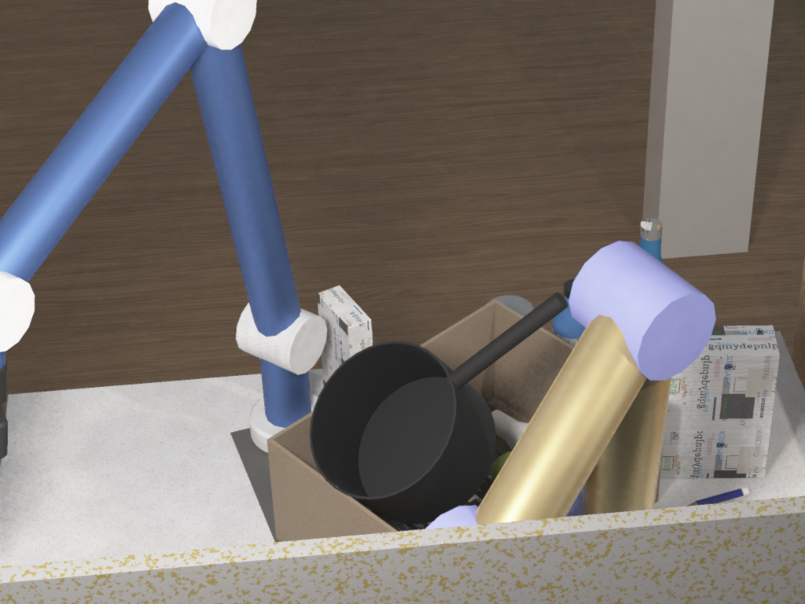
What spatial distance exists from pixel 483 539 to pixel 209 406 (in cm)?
106.0

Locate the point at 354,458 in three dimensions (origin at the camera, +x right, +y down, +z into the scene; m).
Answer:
(-0.061, 0.197, 2.371)

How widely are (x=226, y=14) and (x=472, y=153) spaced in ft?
8.05

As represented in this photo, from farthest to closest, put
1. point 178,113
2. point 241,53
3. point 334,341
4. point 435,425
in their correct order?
point 178,113 → point 334,341 → point 435,425 → point 241,53

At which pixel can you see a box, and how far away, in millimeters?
(723, 407), 2413 millimeters

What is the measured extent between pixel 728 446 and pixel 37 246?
0.98 metres

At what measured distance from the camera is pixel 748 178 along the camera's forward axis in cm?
402.6

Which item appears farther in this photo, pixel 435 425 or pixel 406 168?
pixel 406 168

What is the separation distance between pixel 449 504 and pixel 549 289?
6.014 feet

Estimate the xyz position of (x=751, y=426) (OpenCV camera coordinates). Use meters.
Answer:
(0.452, 0.161, 2.432)

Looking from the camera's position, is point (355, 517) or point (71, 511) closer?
point (355, 517)

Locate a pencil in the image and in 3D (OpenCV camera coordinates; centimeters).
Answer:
[722,497], at (41.6, 25.4, 244.7)

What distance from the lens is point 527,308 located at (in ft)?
8.56

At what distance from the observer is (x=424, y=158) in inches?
176.58

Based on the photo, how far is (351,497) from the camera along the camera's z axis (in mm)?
2232

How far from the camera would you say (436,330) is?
3961mm

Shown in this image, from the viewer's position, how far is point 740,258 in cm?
413.4

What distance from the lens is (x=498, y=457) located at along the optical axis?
8.233 feet

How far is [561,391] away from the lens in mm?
1952
